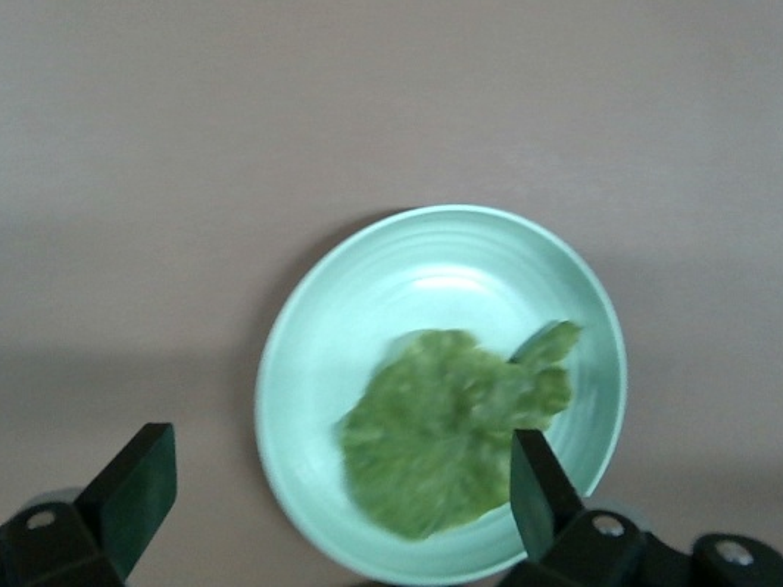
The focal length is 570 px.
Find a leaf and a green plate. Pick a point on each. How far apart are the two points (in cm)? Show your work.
Leaf: pixel (426, 440), depth ≈ 30.2 cm
Green plate: pixel (479, 269), depth ≈ 31.1 cm
Difference in the image plane ≈ 9.5 cm
Depth difference = 31.1 - 30.2 = 0.9 cm
Straight-line distance = √(difference in the image plane² + depth difference²) = √(9.5² + 0.9²) = 9.5 cm
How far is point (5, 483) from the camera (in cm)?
27.4
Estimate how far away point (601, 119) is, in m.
0.33
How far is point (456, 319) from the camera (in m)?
0.31
